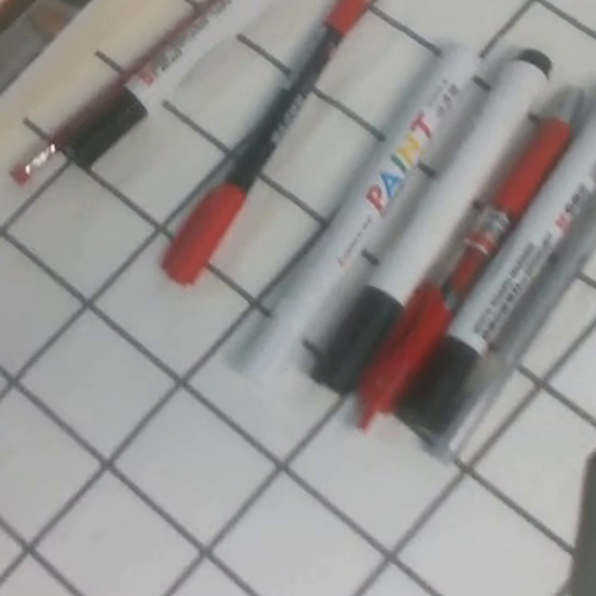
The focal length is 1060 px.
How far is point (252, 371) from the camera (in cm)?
37.1
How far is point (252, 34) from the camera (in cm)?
41.7
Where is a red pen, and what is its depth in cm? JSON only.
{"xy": [429, 312], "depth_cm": 36.9}
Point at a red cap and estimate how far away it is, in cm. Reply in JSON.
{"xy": [208, 224], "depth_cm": 38.6}
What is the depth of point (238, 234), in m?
0.396
